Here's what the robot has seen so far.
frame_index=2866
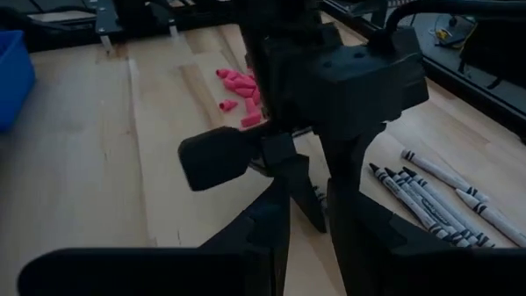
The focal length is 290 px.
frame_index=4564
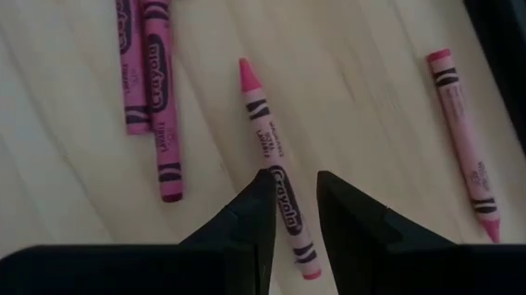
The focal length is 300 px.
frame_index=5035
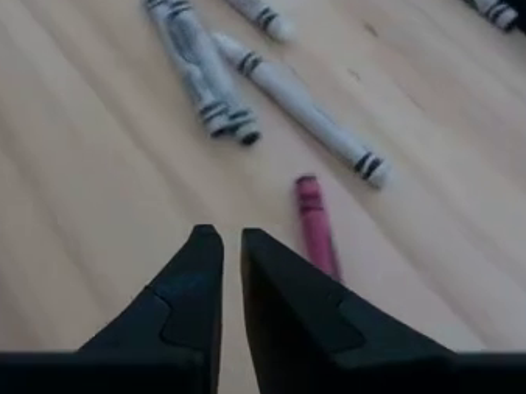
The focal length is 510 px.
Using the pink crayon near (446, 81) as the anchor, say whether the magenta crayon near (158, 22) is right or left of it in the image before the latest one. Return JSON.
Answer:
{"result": "left"}
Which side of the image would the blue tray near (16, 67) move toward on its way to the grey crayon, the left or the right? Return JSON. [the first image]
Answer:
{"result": "right"}
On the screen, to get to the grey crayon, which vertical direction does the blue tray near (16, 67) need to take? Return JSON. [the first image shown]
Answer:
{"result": "down"}
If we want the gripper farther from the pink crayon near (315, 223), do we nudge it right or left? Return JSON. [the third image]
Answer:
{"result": "left"}
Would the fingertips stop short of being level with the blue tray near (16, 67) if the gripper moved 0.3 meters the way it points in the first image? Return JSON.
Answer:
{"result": false}
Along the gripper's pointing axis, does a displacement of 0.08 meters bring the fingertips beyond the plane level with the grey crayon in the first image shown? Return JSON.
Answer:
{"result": false}
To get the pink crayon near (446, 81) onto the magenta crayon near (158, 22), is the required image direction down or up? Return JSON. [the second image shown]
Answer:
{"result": "up"}
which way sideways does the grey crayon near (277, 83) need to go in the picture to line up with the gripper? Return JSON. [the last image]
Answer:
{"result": "left"}
